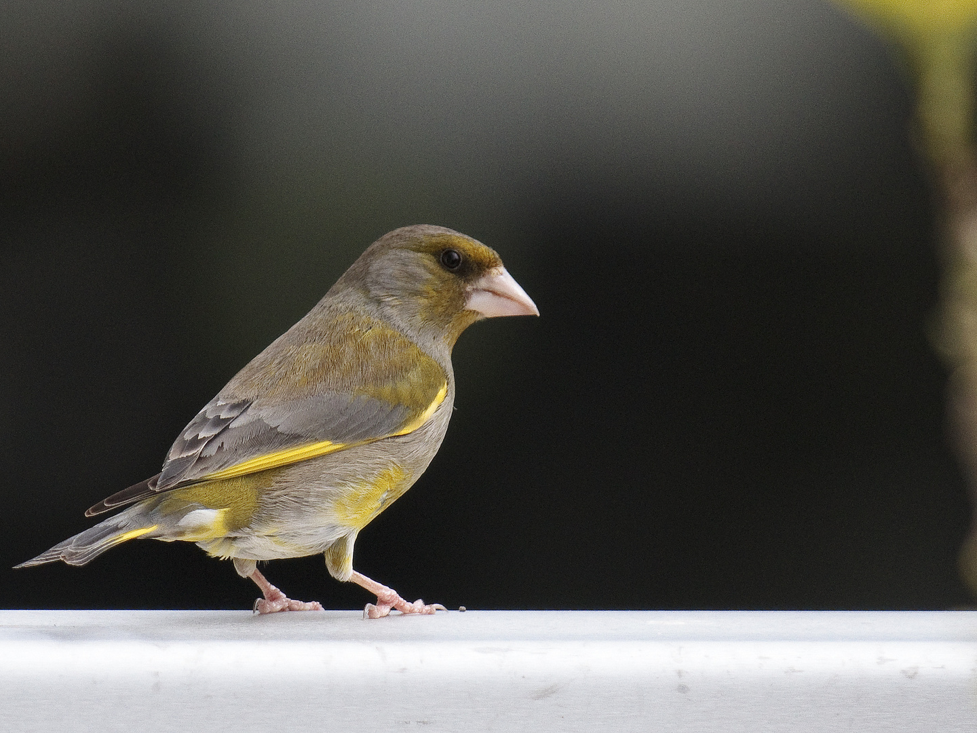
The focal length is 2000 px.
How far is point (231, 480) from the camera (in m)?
0.474
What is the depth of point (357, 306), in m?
0.538
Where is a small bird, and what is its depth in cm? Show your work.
Location: (321, 423)
Edge pixels: (22, 563), (496, 255)
Span in the image = sqrt((496 - 22)^2 + (563 - 255)^2) = 565 px
True span: about 14.0 cm
Depth = focal length * true span / span in the image = 2000 * 14.0 / 565 = 49.6 cm
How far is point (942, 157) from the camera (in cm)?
20.8
